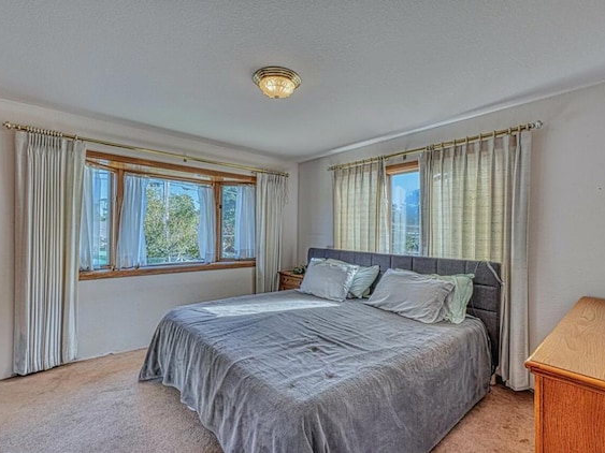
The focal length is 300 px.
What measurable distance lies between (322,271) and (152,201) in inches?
81.4

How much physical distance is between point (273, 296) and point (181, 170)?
1.82 metres

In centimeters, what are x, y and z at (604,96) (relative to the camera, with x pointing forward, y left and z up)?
(209, -209, 90)

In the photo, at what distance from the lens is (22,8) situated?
1427mm

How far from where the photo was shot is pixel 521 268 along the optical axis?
234 cm

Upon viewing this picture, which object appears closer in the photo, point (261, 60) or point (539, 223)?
point (261, 60)

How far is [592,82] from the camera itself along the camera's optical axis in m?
2.09

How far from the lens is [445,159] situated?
2882 millimetres

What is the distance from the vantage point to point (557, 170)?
2276mm

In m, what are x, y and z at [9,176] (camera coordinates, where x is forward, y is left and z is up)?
(2.57, 2.48, 0.42)

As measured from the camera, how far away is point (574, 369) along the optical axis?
1.02m

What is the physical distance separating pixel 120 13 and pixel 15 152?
1938 mm

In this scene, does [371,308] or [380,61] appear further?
[371,308]

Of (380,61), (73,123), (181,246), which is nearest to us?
(380,61)

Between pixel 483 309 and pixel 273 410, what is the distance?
201 centimetres

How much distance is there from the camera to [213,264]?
3.80 m

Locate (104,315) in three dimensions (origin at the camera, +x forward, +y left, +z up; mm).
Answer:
(3031, 1973, -887)

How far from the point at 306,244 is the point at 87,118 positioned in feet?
9.69

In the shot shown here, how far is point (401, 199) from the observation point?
11.0ft

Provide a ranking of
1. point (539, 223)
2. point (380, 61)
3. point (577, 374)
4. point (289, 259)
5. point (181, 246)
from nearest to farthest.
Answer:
point (577, 374) < point (380, 61) < point (539, 223) < point (181, 246) < point (289, 259)

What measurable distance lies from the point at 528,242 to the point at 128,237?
3701 millimetres

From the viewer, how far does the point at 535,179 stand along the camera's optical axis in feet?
7.76

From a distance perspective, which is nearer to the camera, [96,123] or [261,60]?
[261,60]
